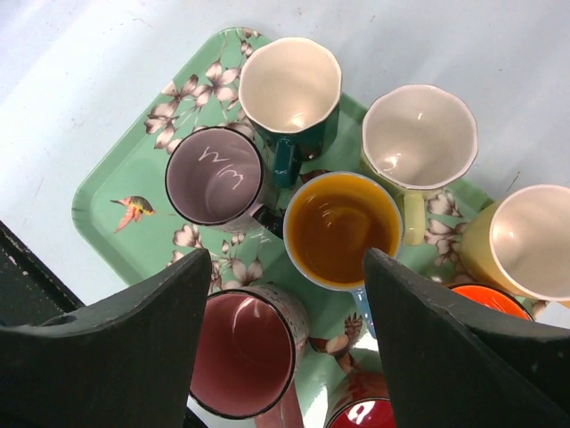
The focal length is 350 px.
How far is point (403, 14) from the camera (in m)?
0.40
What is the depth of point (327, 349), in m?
0.34
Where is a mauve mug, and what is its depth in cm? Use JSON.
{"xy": [220, 189], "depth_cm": 38.5}
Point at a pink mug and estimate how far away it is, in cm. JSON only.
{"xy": [254, 333], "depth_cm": 34.6}
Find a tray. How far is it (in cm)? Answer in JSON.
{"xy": [200, 97], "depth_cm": 41.3}
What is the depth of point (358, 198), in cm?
30.6
